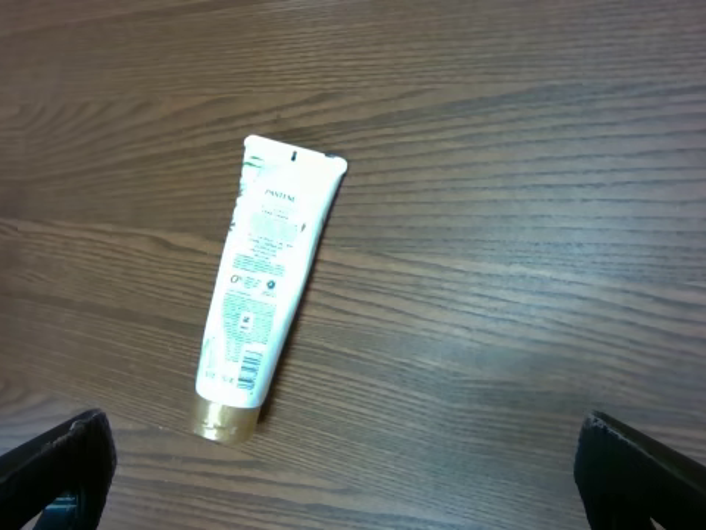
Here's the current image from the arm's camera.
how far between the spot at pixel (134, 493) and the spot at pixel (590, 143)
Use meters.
That's roughly 0.434 m.
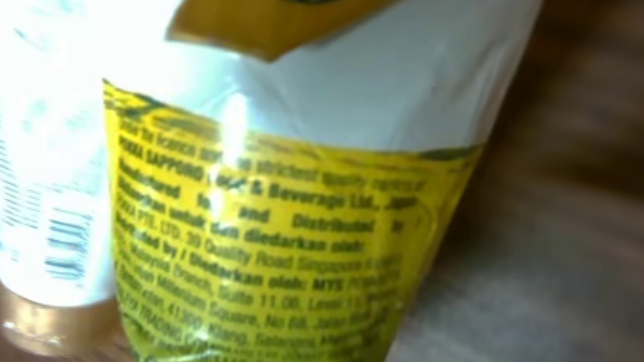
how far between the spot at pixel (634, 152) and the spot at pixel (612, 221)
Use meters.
That's roughly 0.016 m.
